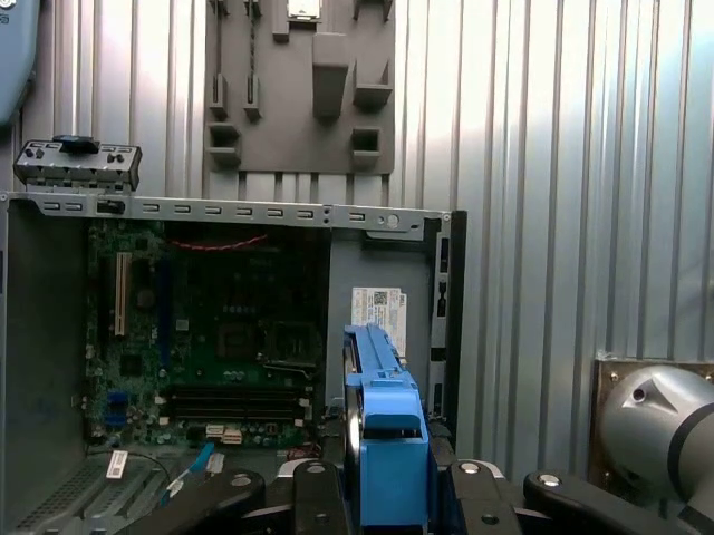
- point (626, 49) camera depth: 0.518 metres
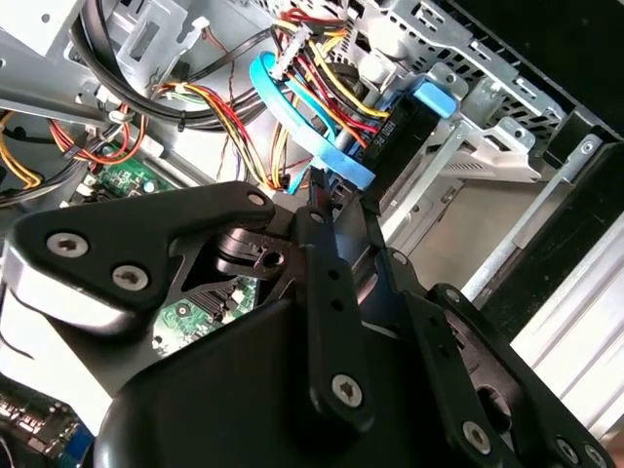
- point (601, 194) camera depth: 0.147 metres
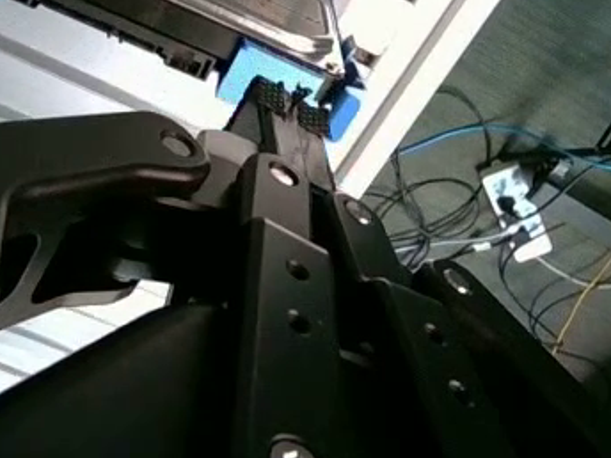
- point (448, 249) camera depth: 1.516 metres
